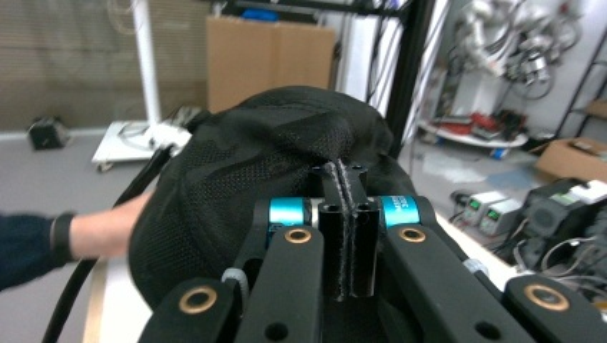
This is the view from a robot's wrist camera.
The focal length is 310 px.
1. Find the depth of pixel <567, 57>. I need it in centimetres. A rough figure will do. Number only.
260
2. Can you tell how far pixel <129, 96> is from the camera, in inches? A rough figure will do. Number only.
94
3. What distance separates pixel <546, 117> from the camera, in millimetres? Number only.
2770
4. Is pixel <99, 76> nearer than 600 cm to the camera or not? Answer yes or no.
Yes
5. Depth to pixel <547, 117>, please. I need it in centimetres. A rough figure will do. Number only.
276
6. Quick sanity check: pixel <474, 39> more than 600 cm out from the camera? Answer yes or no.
No
